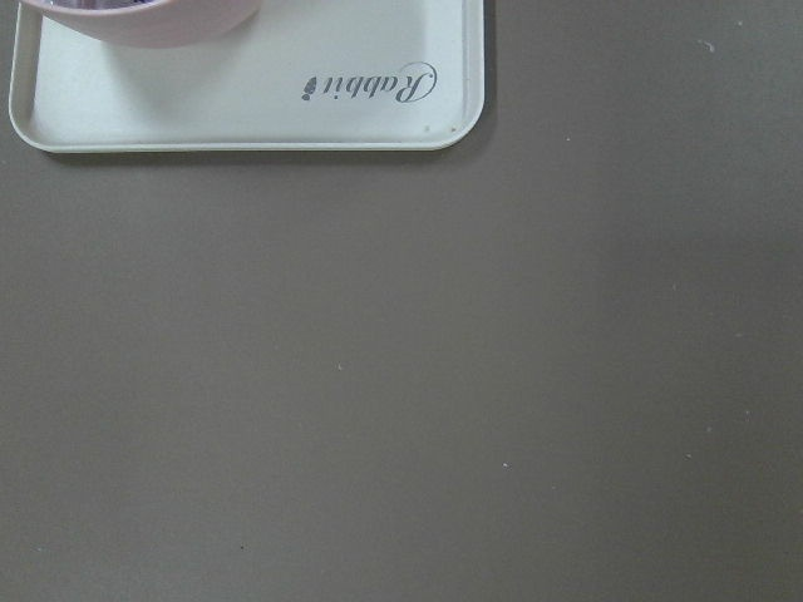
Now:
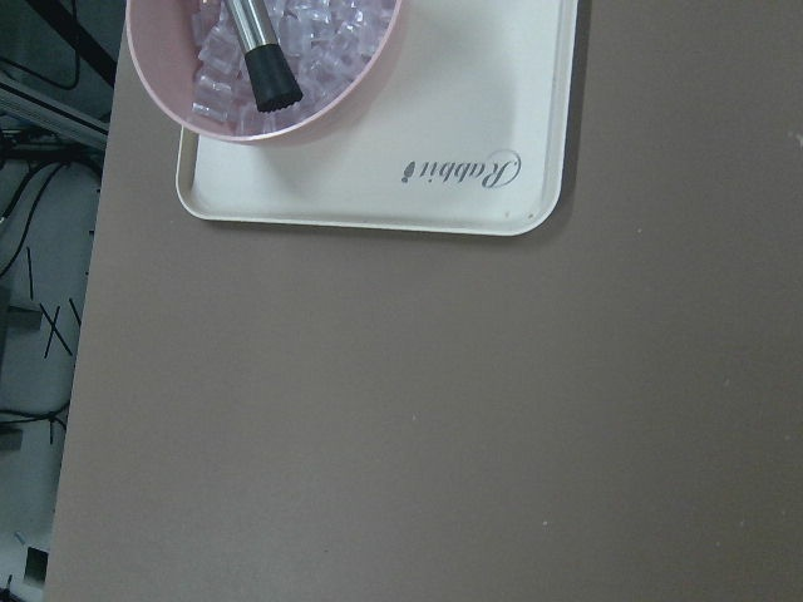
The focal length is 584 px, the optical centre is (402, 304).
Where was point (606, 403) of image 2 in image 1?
[552, 323]
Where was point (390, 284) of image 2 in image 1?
[299, 215]
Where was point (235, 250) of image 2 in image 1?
[94, 190]
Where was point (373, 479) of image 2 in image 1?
[295, 448]
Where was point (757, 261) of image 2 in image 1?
[682, 163]
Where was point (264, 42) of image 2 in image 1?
out of view
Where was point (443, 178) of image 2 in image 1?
[351, 94]
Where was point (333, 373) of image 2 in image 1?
[234, 327]
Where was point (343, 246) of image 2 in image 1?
[236, 176]
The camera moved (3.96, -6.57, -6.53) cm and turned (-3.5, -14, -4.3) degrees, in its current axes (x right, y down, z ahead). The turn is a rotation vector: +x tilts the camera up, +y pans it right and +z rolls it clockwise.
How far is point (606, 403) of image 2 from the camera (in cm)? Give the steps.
Match in image 1: (552, 323)
Lens distortion: small
With the camera's turn undone = (552, 323) rotated by (3.5, 14, 4.3) degrees = (717, 305)
Parallax in x = 717 − 606 = 111 px
Pixels from centre = 717 − 402 = 315 px
Depth = (focal length × move right − pixels from centre × move ahead) / parallax = (584 × 3.96 − 315 × (-6.53)) / 111 = (2312.64 − (-2056.95)) / 111 = 4369.59 / 111 = 39.4 cm
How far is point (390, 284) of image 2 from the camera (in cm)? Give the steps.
Match in image 1: (299, 215)
Lens distortion: small
With the camera's turn undone = (299, 215) rotated by (3.5, 14, 4.3) degrees = (451, 177)
Parallax in y = 177 − 284 = -107 px
Pixels from centre = 177 − 304 = -127 px
Depth = (focal length × move down − pixels from centre × move ahead) / parallax = (584 × (-6.57) − (-127) × (-6.53)) / (-107) = (-3836.88 − 829.31) / (-107) = -4666.19 / (-107) = 43.6 cm
